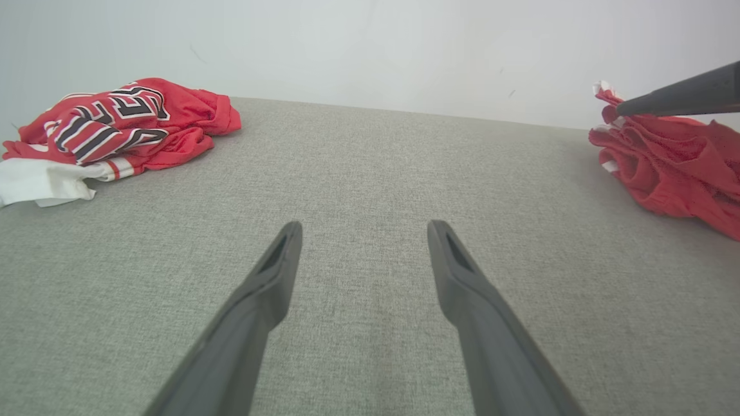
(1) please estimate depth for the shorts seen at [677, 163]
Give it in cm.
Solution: About 24.9 centimetres
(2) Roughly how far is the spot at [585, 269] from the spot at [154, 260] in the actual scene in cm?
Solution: About 29.4 centimetres
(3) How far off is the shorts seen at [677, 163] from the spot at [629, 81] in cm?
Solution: About 44.6 centimetres
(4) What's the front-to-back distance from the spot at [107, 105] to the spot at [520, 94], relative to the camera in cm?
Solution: About 35.1 centimetres
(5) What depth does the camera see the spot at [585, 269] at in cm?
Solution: About 21.7 centimetres
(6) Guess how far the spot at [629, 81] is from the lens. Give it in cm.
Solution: About 57.6 centimetres
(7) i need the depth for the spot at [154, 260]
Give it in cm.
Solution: About 19.7 centimetres
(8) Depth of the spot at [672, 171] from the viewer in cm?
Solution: About 25.2 centimetres
